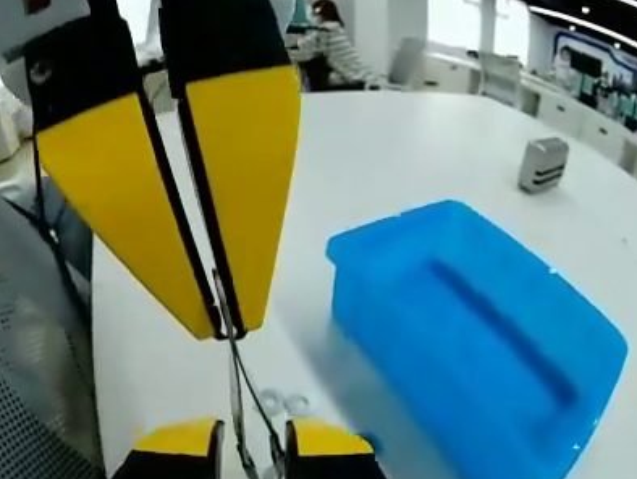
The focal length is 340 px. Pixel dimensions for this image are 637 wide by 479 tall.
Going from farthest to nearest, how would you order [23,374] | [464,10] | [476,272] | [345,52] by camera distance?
1. [464,10]
2. [345,52]
3. [476,272]
4. [23,374]

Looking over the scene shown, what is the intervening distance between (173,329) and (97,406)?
0.226ft

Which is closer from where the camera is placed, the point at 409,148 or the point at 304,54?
the point at 409,148

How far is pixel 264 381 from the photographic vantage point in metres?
0.170

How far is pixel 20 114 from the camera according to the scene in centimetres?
285.1

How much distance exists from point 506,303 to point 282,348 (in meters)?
0.155

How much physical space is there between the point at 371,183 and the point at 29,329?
33.8cm

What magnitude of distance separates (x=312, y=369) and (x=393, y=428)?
5.6 cm

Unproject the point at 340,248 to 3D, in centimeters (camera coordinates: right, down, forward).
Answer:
(1.2, 0.5, 18.3)

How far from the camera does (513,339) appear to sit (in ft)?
0.649

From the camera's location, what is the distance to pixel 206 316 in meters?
0.060

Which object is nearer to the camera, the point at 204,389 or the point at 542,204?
the point at 204,389

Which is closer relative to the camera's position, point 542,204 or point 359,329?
point 359,329

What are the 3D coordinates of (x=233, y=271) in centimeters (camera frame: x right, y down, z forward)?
(-1.5, 0.6, 5.9)

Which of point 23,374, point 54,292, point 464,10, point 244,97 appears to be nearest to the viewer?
point 244,97

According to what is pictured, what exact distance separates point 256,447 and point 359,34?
4497 millimetres

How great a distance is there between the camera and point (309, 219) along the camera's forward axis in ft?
0.987

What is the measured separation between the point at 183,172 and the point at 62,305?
230 millimetres

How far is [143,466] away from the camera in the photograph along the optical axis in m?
0.058

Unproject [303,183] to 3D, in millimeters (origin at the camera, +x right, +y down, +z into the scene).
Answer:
(-15, -59, 358)

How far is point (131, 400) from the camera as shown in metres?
0.147

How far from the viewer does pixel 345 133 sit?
50.4cm

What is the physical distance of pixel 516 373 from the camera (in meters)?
0.178
